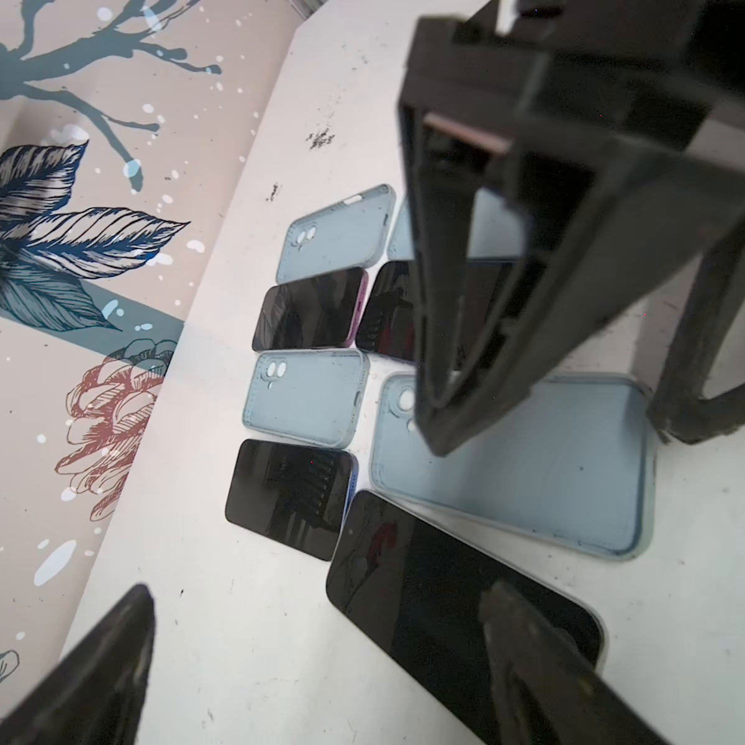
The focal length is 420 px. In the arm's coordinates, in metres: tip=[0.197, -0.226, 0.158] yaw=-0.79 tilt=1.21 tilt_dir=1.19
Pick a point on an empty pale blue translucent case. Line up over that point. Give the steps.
Empty pale blue translucent case: at (528, 470)
Going straight down, the gripper lands at: (564, 622)
Error right in the picture: about 0.002 m
Error up in the picture: about 0.063 m
Picture right, in the arm's axes = (cos(yaw), sin(yaw)) = (cos(-0.79), sin(-0.79)) = (0.704, -0.710)
Picture up, in the arm's axes = (-sin(yaw), cos(yaw)) = (0.710, 0.704)
Move = error right * picture right + error up * picture up = 0.002 * (0.704, -0.710) + 0.063 * (0.710, 0.704) = (0.046, 0.043) m
Goal = tip + move = (0.197, -0.226) + (0.046, 0.043) = (0.243, -0.183) m
Length of the move = sqrt(0.046^2 + 0.043^2) = 0.063 m
Already lined up (within 0.02 m)? 0.063 >= 0.02, so no
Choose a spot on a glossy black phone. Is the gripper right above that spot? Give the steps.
Glossy black phone: at (432, 600)
Going straight down, the gripper lands at: (564, 622)
Error right in the picture: about -0.061 m
Error up in the picture: about 0.011 m
Picture right, in the arm's axes = (cos(yaw), sin(yaw)) = (cos(-0.79), sin(-0.79)) = (0.704, -0.710)
Picture up, in the arm's axes = (-sin(yaw), cos(yaw)) = (0.710, 0.704)
Move = error right * picture right + error up * picture up = -0.061 * (0.704, -0.710) + 0.011 * (0.710, 0.704) = (-0.035, 0.051) m
Goal = tip + move = (0.197, -0.226) + (-0.035, 0.051) = (0.162, -0.175) m
Length of the move = sqrt((-0.035)^2 + 0.051^2) = 0.062 m
Lined up (within 0.02 m)? 0.062 >= 0.02, so no
